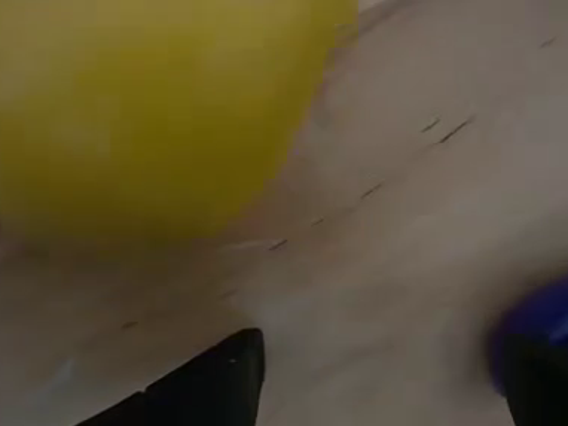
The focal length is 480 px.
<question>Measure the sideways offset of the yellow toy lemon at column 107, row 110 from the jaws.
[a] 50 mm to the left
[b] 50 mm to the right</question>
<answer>a</answer>
